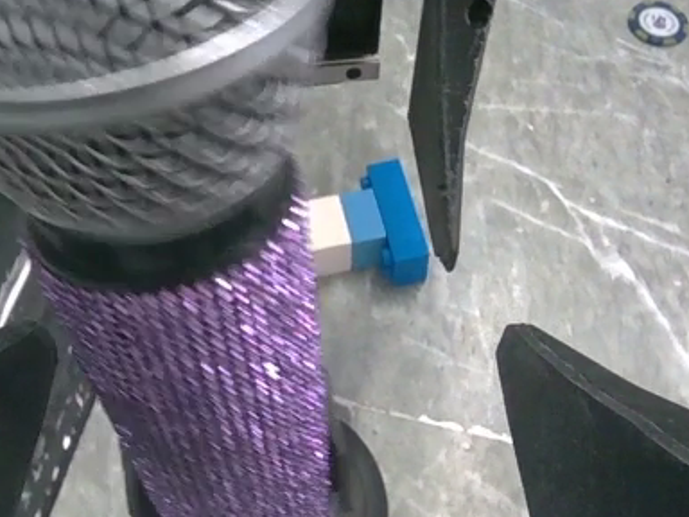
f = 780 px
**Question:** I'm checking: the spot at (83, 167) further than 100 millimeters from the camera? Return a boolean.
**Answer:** false

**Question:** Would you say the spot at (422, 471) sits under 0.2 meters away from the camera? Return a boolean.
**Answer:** false

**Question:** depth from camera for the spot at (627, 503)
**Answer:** 9.4 centimeters, roughly.

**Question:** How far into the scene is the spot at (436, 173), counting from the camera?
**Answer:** Roughly 25.9 centimeters.

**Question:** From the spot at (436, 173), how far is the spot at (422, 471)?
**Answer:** ~19.0 centimeters

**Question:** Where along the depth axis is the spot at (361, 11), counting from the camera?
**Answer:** Looks like 27.8 centimeters.

